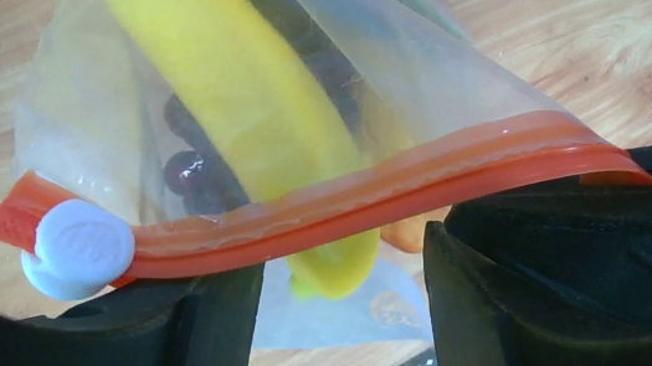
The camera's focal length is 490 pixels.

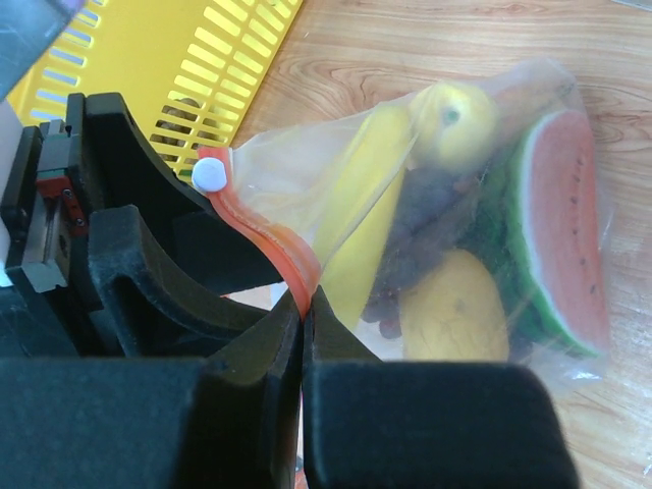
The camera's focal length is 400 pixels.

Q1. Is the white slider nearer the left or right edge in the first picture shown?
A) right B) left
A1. B)

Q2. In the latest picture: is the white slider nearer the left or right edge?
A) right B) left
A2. B)

